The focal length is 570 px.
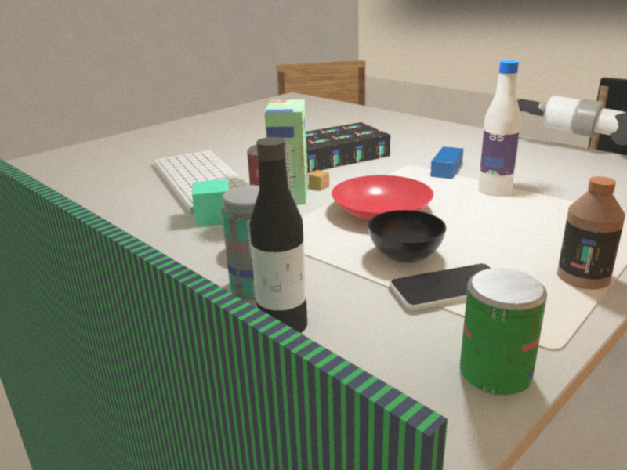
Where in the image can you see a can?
[501,330]

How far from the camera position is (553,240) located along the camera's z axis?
0.871 meters

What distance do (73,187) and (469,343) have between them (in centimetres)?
88.7

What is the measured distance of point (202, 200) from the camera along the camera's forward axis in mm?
943

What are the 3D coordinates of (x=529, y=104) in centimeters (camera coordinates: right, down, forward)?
(46.0, -27.8, 121.8)

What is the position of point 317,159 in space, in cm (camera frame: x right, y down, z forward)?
(0.7, -15.6, 117.7)

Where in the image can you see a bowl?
[381, 194]

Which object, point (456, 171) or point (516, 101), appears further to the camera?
point (456, 171)

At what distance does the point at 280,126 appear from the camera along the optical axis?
0.971 meters

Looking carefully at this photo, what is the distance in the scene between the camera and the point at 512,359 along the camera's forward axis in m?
0.550

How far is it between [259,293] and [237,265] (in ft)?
0.274

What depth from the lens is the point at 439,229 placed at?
838 millimetres

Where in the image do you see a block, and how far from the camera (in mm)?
(318, 180), 1082 mm

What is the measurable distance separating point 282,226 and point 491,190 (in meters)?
0.549

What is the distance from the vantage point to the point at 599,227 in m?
0.704

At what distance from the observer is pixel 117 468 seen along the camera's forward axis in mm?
919

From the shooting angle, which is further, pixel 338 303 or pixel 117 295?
pixel 338 303

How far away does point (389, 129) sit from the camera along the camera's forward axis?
1.450 metres

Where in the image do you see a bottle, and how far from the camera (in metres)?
(592, 236), 0.712 metres

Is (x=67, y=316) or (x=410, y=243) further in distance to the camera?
(x=67, y=316)

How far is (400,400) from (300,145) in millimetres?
668
